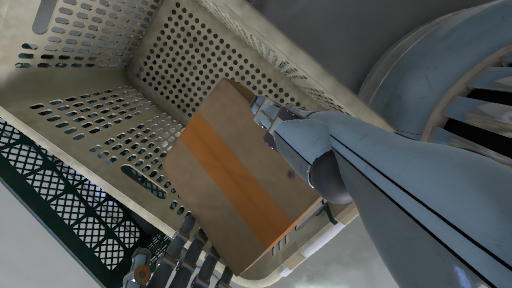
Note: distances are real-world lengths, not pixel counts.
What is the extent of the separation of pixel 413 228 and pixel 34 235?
1263mm

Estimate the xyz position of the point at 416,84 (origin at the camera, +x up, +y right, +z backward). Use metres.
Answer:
(0.092, 0.249, -0.383)

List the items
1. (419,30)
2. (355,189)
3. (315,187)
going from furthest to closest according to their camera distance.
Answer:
(419,30), (315,187), (355,189)

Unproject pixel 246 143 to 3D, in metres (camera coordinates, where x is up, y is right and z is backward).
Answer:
(0.001, -0.011, -0.291)

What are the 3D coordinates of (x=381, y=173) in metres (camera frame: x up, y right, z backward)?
(-0.009, 0.037, -0.073)

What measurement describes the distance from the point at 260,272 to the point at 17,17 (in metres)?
0.577

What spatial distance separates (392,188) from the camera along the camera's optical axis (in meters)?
0.067

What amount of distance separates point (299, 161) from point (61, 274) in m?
1.265

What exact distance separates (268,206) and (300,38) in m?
0.461

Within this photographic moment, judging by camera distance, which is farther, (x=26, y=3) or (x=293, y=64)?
(x=26, y=3)

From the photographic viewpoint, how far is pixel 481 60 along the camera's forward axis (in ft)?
1.152

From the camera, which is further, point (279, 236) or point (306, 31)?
point (306, 31)

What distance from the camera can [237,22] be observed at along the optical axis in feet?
1.248

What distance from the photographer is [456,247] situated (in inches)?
1.95

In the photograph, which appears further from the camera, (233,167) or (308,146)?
(233,167)

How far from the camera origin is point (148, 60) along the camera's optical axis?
0.650 m

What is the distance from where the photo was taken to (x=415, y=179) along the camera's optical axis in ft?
0.209

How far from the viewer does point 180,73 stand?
65.3cm

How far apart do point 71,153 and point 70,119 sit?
88 mm

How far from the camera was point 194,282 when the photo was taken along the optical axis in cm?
28.4

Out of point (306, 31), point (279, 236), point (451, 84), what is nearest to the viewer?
point (279, 236)

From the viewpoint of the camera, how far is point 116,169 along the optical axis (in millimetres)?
460

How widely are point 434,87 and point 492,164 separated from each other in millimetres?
387
